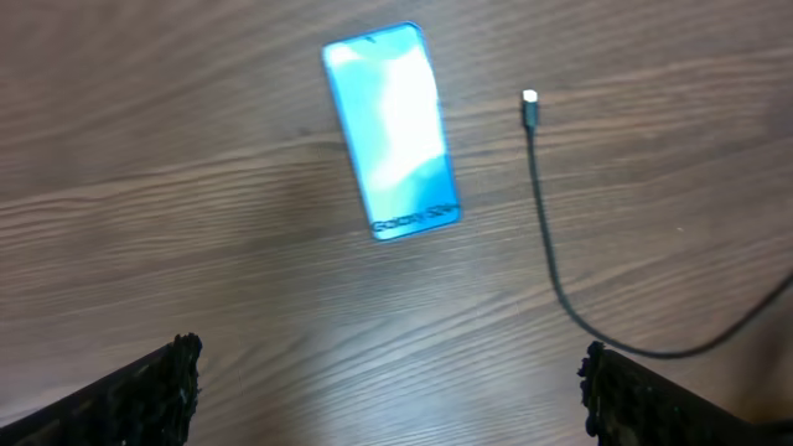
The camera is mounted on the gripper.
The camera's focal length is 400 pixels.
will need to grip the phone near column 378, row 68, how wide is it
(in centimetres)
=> approx. 7.4 centimetres
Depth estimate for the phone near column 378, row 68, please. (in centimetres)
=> approx. 30.2 centimetres
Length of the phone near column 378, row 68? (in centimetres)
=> approx. 15.5 centimetres
